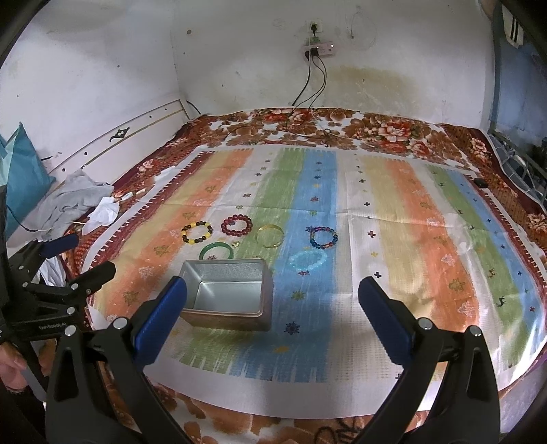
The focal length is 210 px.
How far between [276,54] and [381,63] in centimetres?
60.7

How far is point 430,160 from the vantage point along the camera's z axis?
0.72m

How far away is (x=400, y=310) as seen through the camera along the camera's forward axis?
0.246 ft

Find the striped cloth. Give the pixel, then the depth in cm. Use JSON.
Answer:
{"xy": [427, 239], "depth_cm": 39.9}

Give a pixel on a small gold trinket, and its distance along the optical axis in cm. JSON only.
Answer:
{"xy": [235, 244], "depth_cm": 45.4}

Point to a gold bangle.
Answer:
(270, 236)

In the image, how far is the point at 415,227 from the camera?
0.43 meters

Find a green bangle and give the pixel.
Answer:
(217, 251)

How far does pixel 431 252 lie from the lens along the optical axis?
0.37 m

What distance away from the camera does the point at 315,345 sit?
0.23m

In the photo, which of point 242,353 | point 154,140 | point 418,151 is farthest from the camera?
point 154,140

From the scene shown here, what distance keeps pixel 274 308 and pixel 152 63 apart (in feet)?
5.07

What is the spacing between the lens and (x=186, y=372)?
219mm

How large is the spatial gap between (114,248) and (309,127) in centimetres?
99.2

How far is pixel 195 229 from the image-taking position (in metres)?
0.50

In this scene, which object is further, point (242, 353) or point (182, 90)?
point (182, 90)

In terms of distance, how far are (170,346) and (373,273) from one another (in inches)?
14.76

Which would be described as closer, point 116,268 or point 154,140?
point 116,268

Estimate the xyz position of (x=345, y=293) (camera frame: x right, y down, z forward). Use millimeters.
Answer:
(117, 119, 316)

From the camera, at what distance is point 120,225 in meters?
0.53

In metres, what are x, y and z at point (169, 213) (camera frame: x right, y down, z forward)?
(-0.303, -0.022, 0.562)
